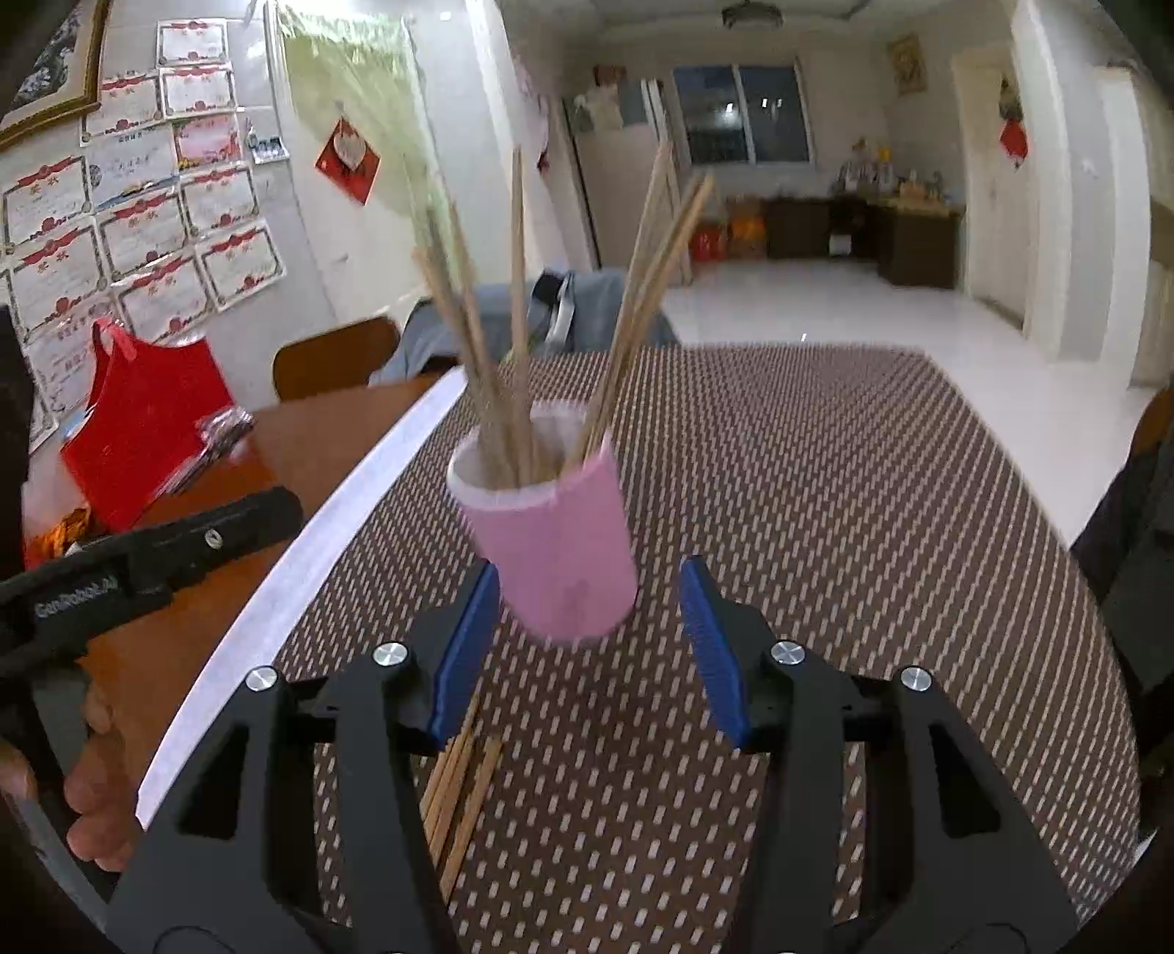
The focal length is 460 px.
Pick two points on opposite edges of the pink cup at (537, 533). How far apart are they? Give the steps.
Real size ~ 7.5 cm
Endpoints: (477, 546), (625, 515)
Size in pixels = sqrt((625 - 477)**2 + (546 - 515)**2) = 151 px
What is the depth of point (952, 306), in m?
2.338
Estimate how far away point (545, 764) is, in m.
0.180
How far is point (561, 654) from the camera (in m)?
0.234
